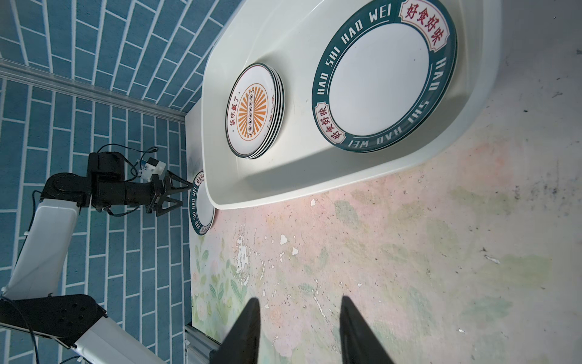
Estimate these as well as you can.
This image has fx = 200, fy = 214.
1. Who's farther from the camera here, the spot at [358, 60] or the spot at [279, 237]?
The spot at [279, 237] is further away.
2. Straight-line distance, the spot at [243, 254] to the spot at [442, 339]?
It's about 388 mm.
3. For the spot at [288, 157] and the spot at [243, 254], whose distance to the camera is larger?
Looks like the spot at [243, 254].
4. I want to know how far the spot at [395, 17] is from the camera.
The spot at [395, 17] sits about 252 mm away.
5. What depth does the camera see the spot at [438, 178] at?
Depth: 234 mm.
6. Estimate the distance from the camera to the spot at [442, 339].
Somewhere near 226 mm.
